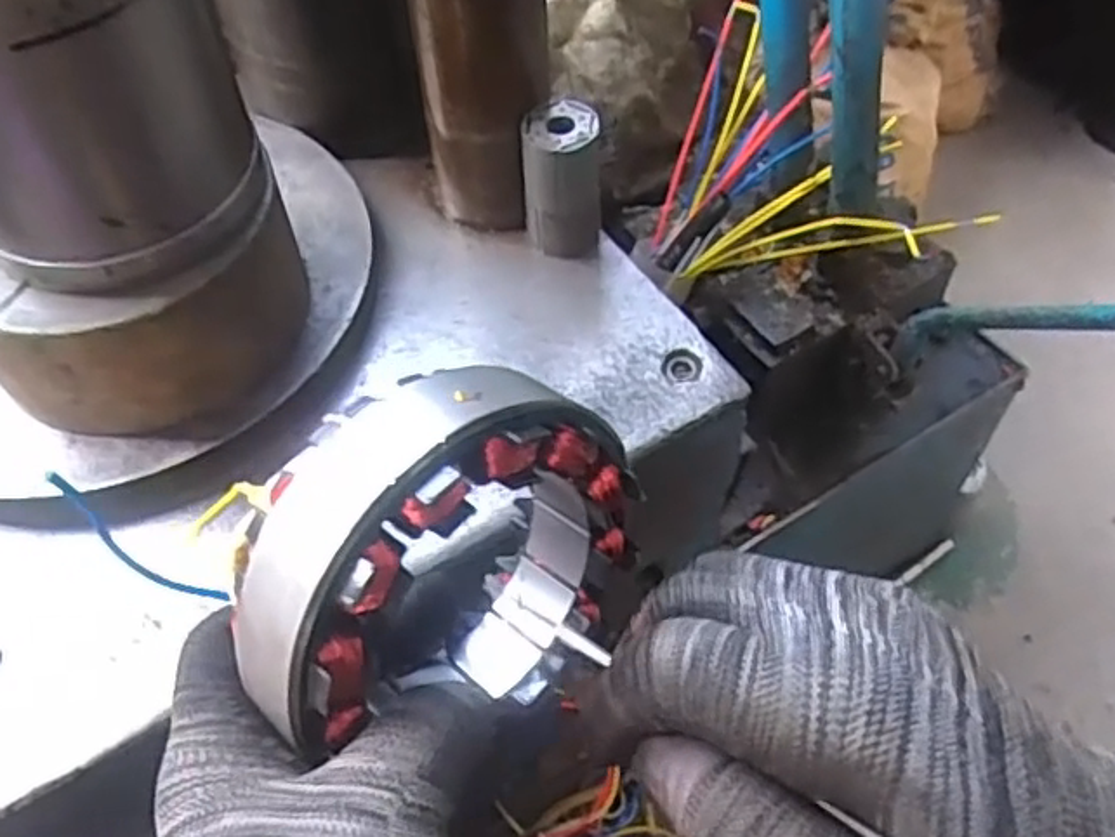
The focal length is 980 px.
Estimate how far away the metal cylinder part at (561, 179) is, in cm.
50.2
